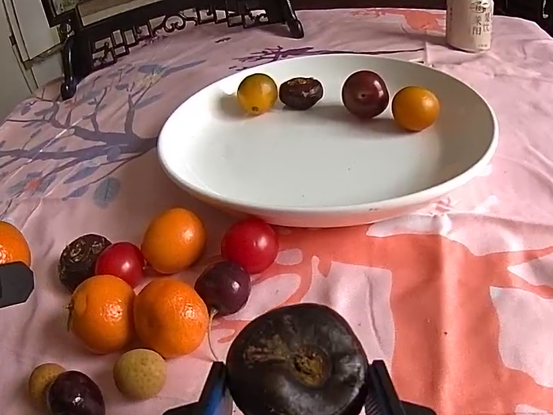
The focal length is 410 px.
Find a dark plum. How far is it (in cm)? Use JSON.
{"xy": [223, 286], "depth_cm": 19.8}
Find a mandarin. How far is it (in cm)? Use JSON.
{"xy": [171, 313], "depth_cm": 18.1}
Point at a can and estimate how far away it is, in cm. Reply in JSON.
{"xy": [469, 7], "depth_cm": 42.1}
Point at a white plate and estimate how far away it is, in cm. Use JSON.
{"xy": [316, 167], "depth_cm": 28.7}
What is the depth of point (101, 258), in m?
0.220
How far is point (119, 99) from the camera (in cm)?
46.4
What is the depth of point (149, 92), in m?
0.453
